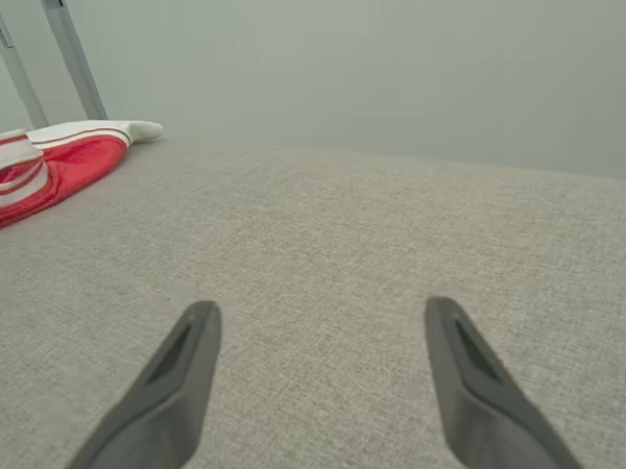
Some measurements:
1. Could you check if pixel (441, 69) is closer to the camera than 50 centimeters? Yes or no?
no
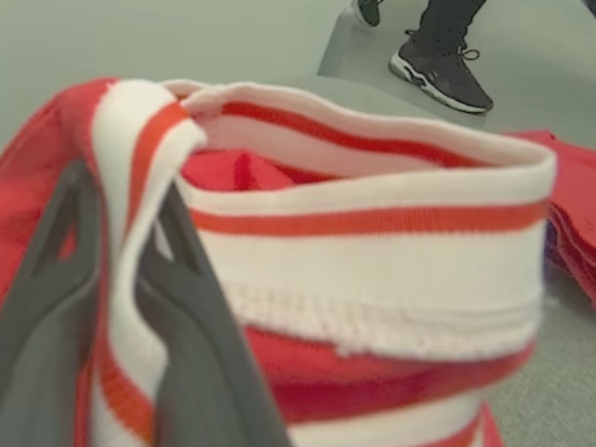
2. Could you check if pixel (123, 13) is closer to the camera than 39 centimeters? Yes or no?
no
